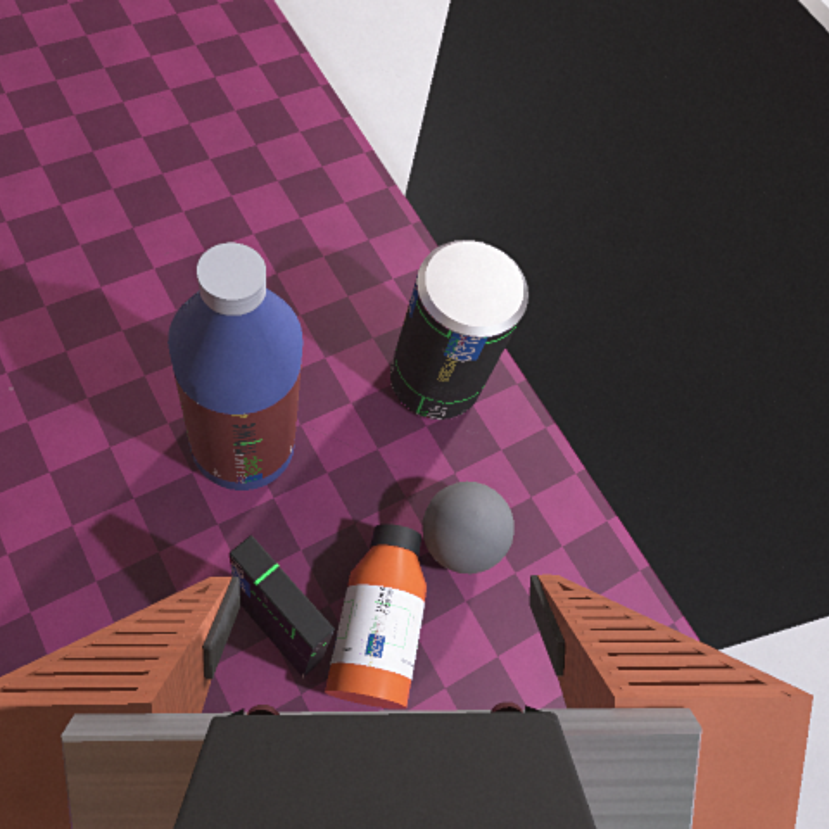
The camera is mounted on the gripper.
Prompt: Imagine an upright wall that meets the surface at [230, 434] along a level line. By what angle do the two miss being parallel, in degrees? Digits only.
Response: 0

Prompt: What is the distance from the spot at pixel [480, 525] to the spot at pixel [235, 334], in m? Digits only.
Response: 0.188

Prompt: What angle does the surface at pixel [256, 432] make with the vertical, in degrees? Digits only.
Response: 0

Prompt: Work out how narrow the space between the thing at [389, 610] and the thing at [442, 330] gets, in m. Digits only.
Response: 0.091

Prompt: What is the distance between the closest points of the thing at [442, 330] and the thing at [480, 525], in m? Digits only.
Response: 0.056

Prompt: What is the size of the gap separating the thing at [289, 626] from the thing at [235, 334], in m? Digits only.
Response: 0.061

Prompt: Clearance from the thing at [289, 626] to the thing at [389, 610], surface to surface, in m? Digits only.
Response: 0.005

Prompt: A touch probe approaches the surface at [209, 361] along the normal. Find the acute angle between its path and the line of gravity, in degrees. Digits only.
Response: 62

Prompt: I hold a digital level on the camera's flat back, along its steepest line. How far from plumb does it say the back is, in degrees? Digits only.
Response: 63

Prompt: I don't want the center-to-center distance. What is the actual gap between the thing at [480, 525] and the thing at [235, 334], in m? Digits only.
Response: 0.093

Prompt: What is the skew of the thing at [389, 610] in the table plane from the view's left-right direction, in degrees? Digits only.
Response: 80

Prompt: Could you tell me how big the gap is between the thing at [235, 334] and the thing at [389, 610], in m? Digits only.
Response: 0.071

